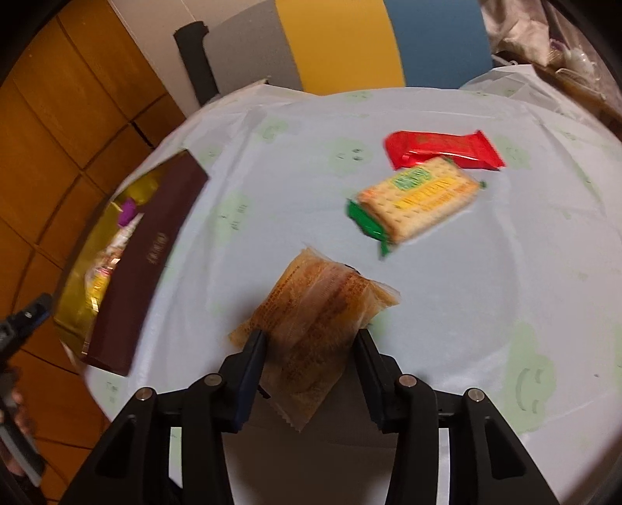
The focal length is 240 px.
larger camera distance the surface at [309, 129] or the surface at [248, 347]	The surface at [309, 129]
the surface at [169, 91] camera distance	100 centimeters
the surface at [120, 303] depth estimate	17 centimeters
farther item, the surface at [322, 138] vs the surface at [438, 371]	The surface at [322, 138]
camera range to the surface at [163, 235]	22 centimeters
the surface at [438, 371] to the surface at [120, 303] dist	26 centimeters
